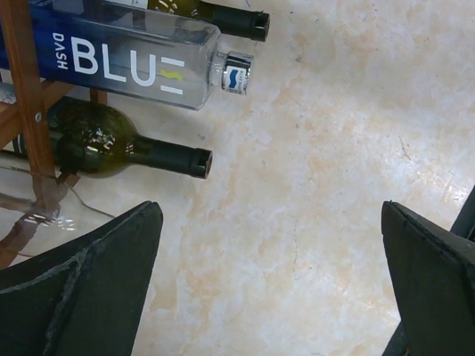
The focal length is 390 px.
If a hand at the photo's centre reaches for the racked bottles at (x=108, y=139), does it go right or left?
left
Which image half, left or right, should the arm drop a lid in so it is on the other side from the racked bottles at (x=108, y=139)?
right
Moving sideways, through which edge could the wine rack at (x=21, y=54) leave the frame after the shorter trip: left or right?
left
